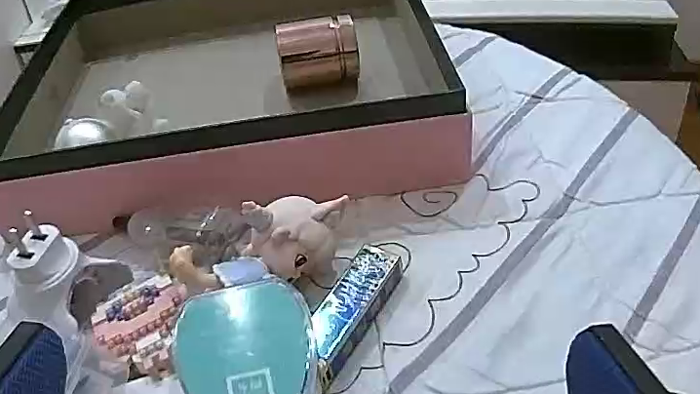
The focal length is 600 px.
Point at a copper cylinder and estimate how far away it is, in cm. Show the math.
Position in the image: (317, 50)
Opposite edges: (280, 59), (358, 48)
Size in pixels = √((358 − 280)² + (59 − 48)²) = 79 px
Real size ≈ 5.0 cm
Distance = focal length × real size / size in pixels = 600 × 5.0 / 79 = 38.0 cm
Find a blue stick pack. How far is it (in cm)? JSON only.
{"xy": [359, 296], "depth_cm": 25.8}
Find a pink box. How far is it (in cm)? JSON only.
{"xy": [227, 165], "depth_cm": 30.4}
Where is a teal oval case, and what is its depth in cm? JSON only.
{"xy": [244, 370], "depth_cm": 20.1}
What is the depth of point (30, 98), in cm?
38.5
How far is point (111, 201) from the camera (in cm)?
31.4
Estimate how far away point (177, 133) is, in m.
0.293
